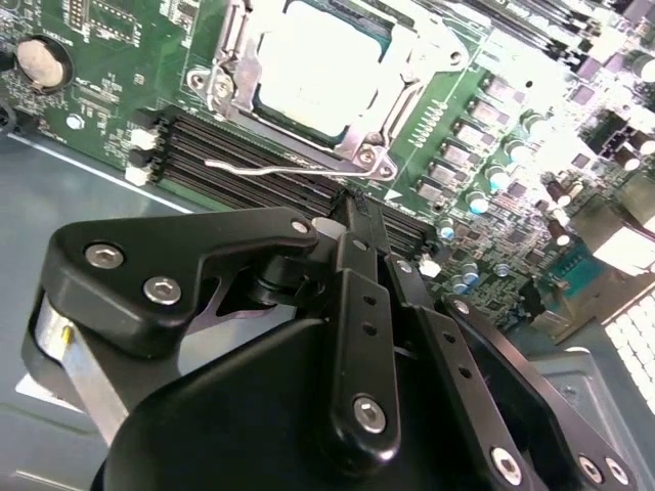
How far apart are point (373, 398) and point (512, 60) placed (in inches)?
5.88

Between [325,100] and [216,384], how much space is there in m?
0.134

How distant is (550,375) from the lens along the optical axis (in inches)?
7.03

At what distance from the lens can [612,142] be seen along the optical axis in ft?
0.539

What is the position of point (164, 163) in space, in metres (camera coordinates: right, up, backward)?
(-0.080, 0.039, -0.199)

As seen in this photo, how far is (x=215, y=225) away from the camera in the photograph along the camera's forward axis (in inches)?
3.88

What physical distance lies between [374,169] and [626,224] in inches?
4.27

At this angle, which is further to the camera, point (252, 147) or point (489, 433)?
point (252, 147)

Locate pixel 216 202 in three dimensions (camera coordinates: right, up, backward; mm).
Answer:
(-58, 21, -214)

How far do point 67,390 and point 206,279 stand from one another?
1.39 inches

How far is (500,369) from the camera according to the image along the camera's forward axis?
0.105 metres

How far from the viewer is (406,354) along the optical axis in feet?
0.310

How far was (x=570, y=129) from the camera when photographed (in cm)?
17.2

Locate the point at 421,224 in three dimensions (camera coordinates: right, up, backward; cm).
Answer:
(4.8, 0.9, -20.6)

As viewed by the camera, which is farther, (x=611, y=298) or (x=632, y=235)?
(x=611, y=298)

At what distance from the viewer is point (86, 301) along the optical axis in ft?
0.226

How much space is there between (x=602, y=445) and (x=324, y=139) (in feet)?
0.480

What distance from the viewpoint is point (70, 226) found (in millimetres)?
76

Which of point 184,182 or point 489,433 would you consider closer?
point 489,433

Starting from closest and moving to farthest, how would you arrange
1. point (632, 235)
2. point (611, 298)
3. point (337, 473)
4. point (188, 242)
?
point (337, 473) → point (188, 242) → point (632, 235) → point (611, 298)

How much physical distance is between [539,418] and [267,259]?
0.076 metres

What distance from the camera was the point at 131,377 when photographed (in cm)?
6.8

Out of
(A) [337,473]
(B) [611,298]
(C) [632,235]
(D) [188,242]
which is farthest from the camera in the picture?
(B) [611,298]
